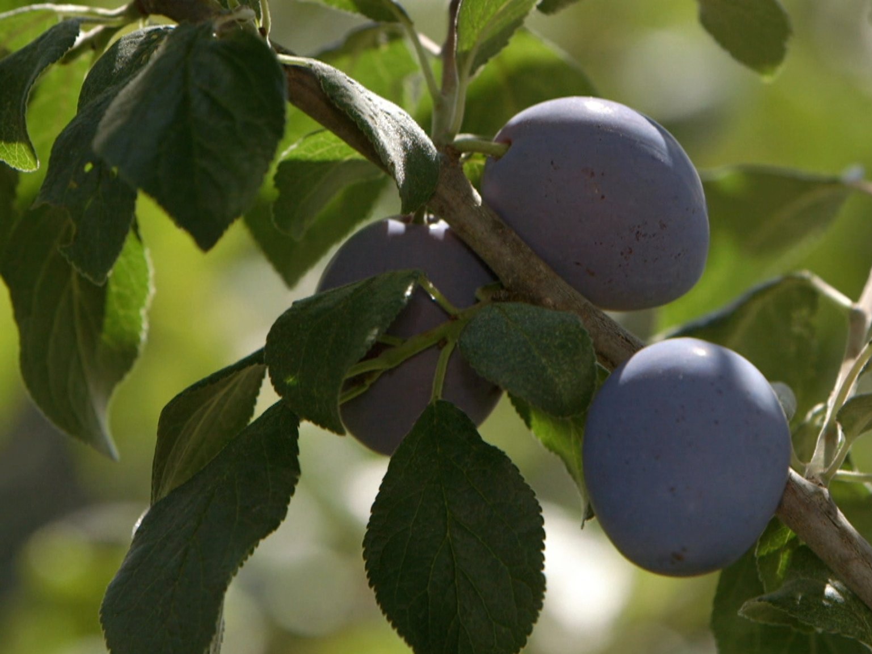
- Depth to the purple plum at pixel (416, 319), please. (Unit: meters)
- 0.336 m
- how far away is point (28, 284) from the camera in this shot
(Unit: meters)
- 0.385 m
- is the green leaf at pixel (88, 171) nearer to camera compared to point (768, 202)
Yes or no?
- yes
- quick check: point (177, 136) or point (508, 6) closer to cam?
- point (177, 136)
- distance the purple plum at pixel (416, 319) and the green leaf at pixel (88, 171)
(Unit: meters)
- 0.070 m
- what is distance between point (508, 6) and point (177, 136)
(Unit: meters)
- 0.083 m
